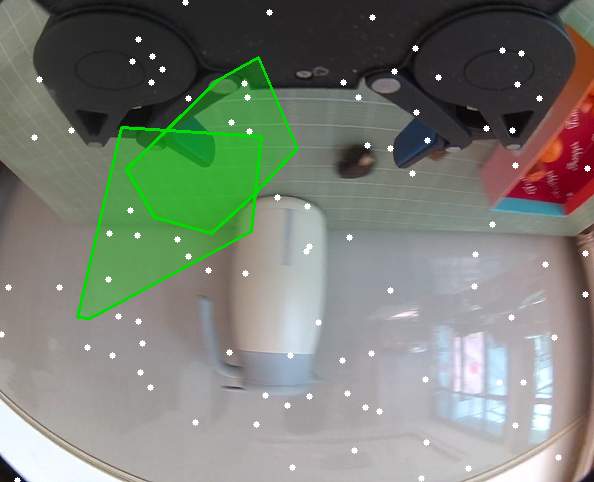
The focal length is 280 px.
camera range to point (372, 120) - 24.0cm
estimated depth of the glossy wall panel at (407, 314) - 42.6cm
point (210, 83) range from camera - 5.6cm
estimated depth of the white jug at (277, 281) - 32.0cm
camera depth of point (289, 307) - 31.5cm
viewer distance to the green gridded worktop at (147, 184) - 34.0cm
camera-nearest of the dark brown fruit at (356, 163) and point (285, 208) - the dark brown fruit at (356, 163)
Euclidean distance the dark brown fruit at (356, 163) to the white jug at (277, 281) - 16.0cm
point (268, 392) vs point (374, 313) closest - point (268, 392)
